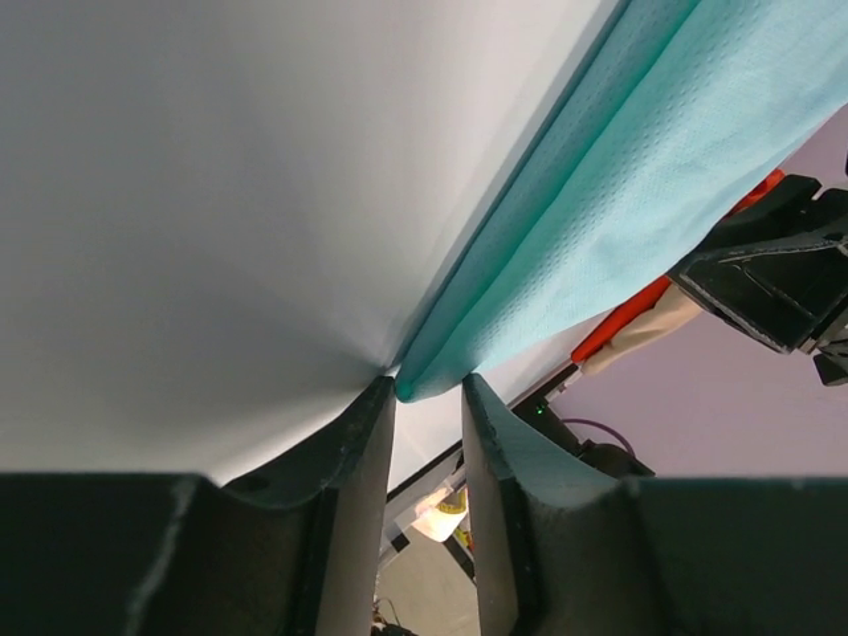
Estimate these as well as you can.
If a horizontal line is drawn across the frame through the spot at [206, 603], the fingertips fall above it.
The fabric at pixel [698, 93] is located 10 cm from the end effector's fingertips.
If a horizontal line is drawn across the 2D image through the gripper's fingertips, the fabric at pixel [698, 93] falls above it.
